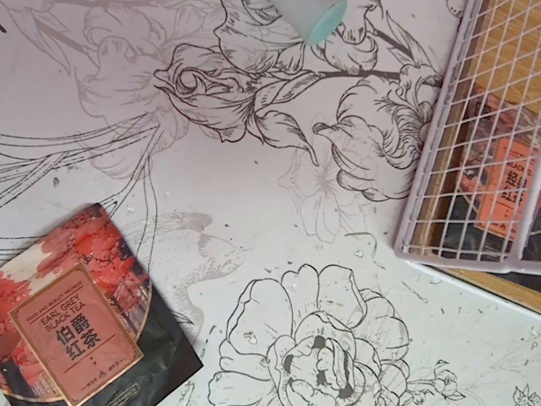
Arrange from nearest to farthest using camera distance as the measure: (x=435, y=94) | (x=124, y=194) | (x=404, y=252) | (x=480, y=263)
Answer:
1. (x=480, y=263)
2. (x=124, y=194)
3. (x=404, y=252)
4. (x=435, y=94)

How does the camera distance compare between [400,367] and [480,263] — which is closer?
[480,263]

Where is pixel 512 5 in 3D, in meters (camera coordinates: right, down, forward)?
(0.125, -0.096, 0.239)

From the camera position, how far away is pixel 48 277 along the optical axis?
19.9cm

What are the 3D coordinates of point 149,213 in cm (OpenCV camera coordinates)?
(-5.9, 0.5, 21.7)

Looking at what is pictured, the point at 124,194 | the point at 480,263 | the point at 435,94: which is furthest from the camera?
the point at 435,94

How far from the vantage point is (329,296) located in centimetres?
23.9

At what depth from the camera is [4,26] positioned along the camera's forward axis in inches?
8.08

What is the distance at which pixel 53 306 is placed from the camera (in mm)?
198

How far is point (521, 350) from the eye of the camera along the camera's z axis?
0.874 feet

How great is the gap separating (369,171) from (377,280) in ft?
0.180

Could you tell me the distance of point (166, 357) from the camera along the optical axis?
0.692 ft

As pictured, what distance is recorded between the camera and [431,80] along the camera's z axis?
0.261 meters

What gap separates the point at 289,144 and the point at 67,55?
114 millimetres

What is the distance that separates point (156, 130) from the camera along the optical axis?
0.220m

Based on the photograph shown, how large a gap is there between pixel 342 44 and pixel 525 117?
0.357ft

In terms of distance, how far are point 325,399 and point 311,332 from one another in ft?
0.109

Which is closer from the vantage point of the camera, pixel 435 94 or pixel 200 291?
pixel 200 291

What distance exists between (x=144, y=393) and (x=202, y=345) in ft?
0.106

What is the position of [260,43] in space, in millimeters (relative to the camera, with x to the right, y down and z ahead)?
(-6, -78, 236)

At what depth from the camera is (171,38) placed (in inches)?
8.82

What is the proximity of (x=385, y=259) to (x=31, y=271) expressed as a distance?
0.573 ft
